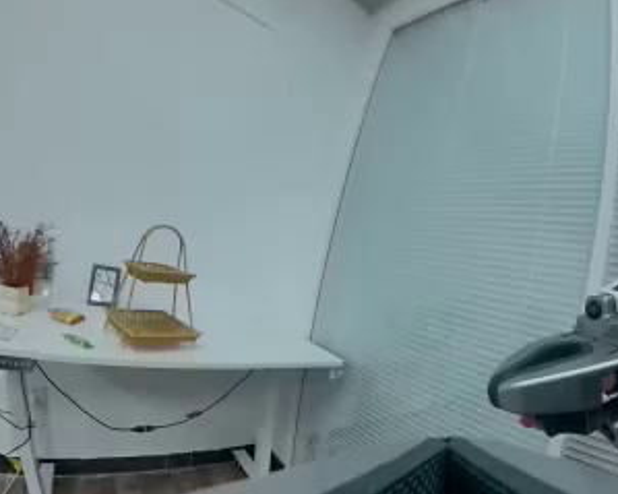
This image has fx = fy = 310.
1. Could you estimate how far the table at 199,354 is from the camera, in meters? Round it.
0.95
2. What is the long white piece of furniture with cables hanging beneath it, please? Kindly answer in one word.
Table
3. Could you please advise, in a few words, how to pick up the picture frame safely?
Grip its outer edges gently.
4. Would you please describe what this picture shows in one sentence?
A white table against a pale wall holds a two-tier golden stand, a small picture frame, a pot of reddish-brown dried plants and a few small items, with window blinds to the right and part of a grey device at the right edge.
